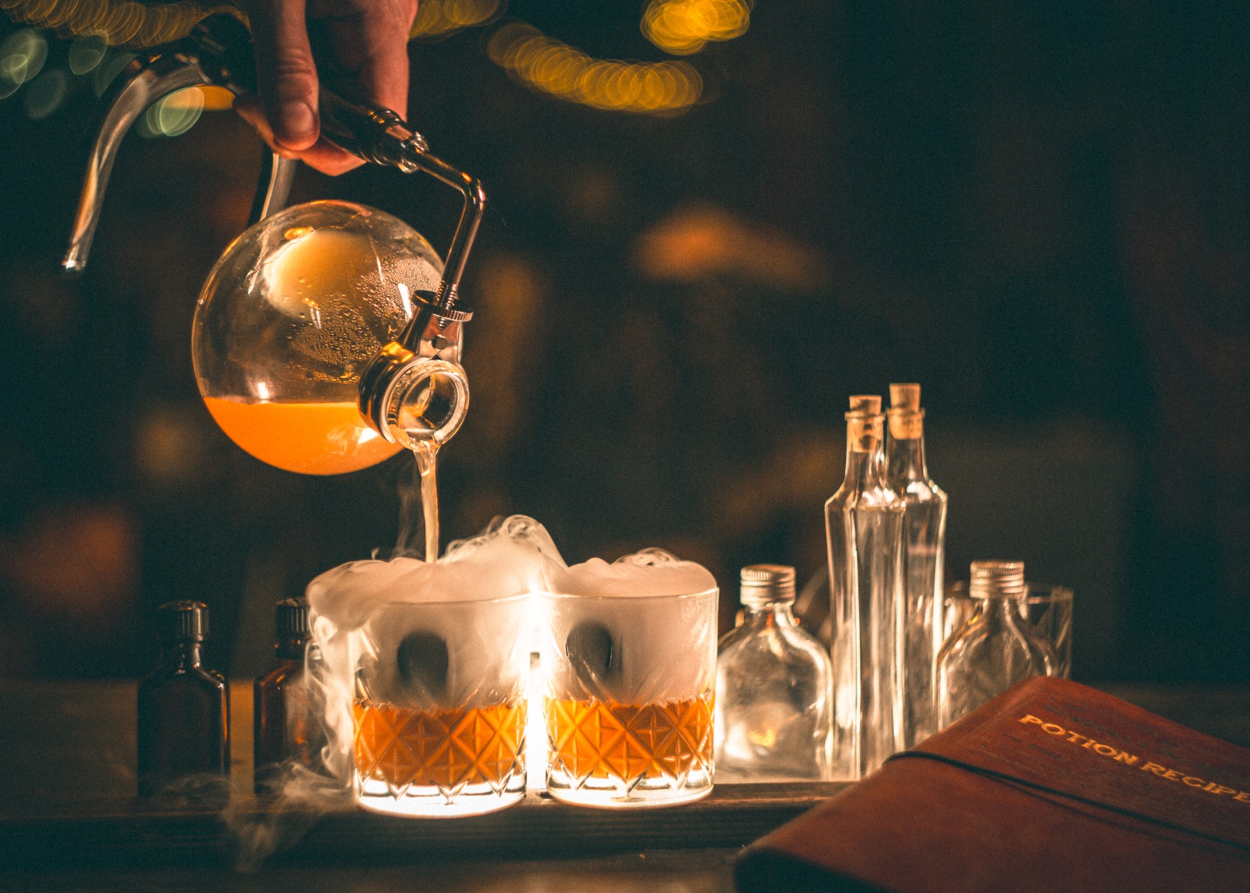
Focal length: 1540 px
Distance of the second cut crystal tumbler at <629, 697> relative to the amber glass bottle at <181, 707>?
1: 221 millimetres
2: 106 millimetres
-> 1
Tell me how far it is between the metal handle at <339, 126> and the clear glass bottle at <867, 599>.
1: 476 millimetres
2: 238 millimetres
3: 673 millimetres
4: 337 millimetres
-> 4
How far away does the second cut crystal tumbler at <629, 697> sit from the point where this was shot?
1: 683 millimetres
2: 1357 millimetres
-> 1
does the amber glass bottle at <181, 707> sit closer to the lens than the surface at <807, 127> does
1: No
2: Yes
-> 2
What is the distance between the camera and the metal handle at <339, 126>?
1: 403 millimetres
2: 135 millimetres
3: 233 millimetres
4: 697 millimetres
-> 4
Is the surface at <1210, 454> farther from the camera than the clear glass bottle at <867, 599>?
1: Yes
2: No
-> 1
